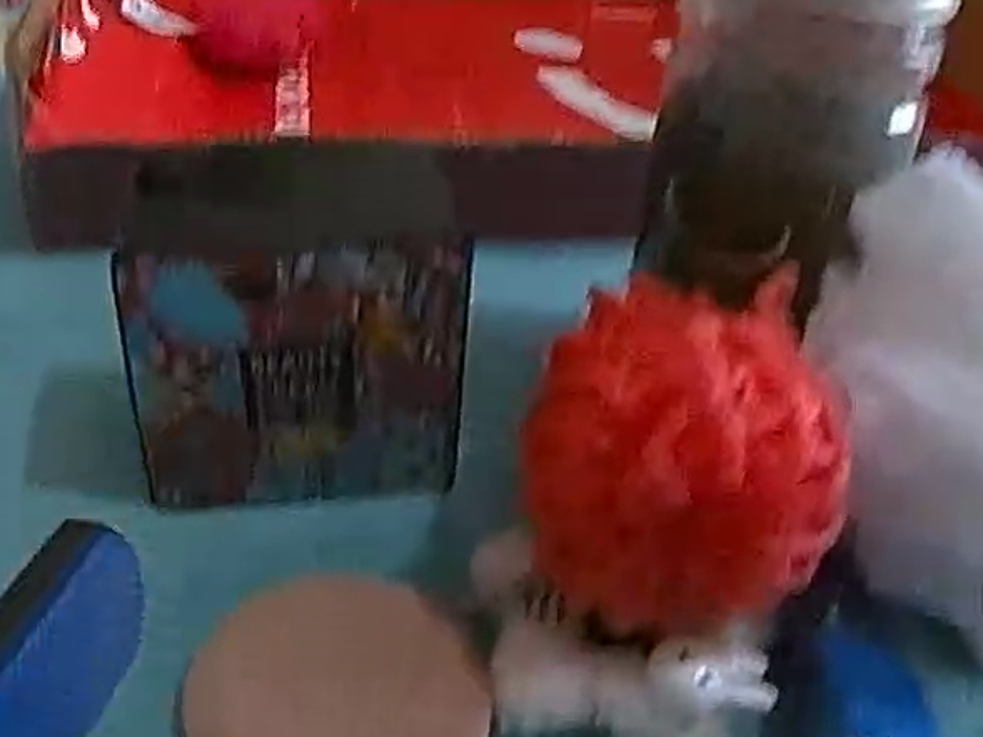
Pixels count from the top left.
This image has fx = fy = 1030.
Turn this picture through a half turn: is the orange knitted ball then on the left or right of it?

Left.

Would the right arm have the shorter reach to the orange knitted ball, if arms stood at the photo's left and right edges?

Yes.

